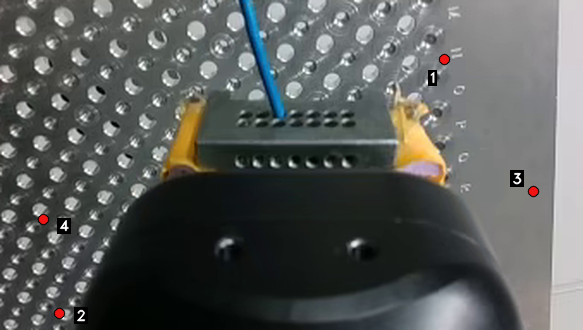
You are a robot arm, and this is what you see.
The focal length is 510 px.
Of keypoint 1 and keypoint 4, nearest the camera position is keypoint 1.
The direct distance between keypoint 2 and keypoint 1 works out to 11.3 inches.
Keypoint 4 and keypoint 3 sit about 11.3 inches from each other.
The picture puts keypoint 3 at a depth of 11.9 inches.
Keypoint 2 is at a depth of 13.4 inches.
